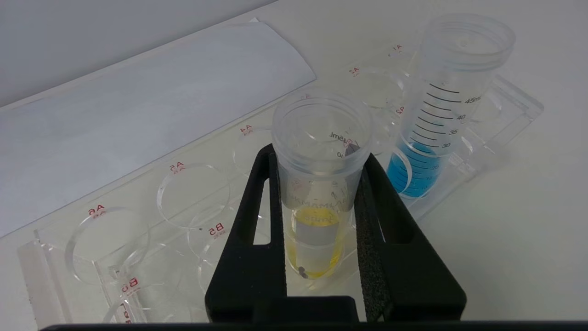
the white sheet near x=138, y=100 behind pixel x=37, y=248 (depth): 2.4 inches
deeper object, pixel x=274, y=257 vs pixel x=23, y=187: pixel x=23, y=187
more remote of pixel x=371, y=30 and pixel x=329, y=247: pixel x=371, y=30
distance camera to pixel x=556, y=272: 7.5 inches
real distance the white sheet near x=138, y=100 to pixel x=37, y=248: 5.0 inches
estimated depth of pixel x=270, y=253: 3.0 inches
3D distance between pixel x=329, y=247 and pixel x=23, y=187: 8.5 inches
